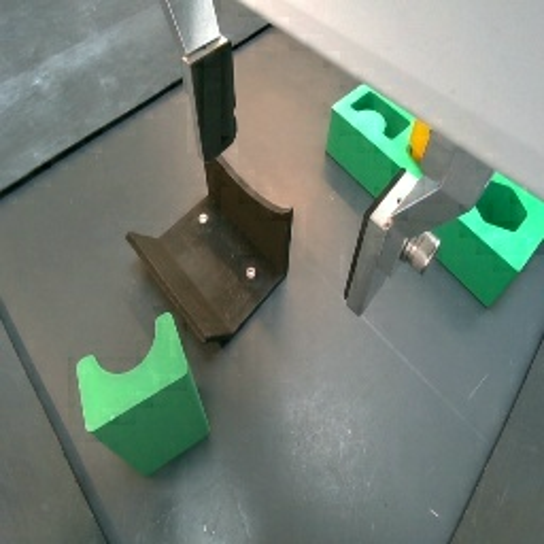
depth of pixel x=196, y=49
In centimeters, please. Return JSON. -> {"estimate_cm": 13.2}
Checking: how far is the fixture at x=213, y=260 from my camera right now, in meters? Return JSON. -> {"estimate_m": 0.340}
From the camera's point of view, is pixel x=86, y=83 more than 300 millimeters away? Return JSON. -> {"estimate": true}
